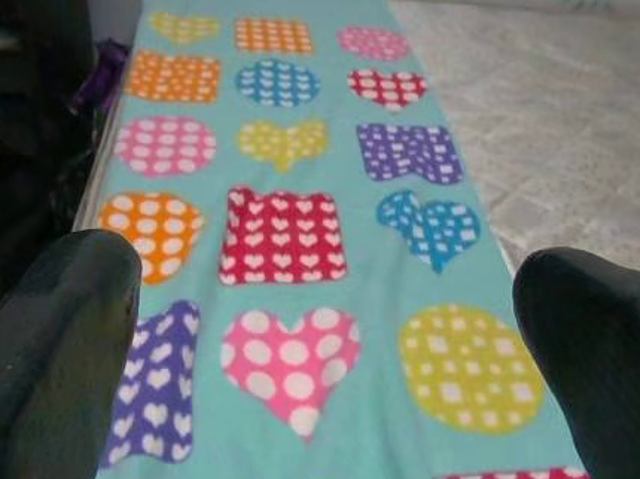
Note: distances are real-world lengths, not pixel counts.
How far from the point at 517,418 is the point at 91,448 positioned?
0.50m

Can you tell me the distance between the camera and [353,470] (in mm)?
466

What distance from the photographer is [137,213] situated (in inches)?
25.52

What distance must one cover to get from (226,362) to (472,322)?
0.24 meters

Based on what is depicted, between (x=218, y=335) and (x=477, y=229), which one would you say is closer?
(x=218, y=335)

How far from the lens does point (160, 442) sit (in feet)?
1.49

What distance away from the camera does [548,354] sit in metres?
0.10

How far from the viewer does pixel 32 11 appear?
0.90m

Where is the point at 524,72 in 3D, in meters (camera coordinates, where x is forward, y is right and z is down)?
(1.080, 0.362, -0.299)

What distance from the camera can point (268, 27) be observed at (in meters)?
1.06

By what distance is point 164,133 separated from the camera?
0.77m

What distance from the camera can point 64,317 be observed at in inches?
2.78

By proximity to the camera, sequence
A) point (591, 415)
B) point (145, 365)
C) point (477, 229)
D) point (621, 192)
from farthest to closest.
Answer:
point (621, 192) → point (477, 229) → point (145, 365) → point (591, 415)

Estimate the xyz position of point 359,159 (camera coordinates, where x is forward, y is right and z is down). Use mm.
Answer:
(787, 50, -105)

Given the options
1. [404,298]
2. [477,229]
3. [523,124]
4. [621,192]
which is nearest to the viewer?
[404,298]

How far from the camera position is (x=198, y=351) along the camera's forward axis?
527 mm

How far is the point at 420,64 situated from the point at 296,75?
0.23 meters

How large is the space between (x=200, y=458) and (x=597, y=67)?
1.04 m

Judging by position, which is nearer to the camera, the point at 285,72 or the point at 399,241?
the point at 399,241

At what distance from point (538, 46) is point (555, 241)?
1.997 feet

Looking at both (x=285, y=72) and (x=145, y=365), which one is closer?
(x=145, y=365)

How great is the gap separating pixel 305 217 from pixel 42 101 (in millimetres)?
550

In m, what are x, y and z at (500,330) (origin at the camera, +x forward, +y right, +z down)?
(0.599, 0.175, 0.089)
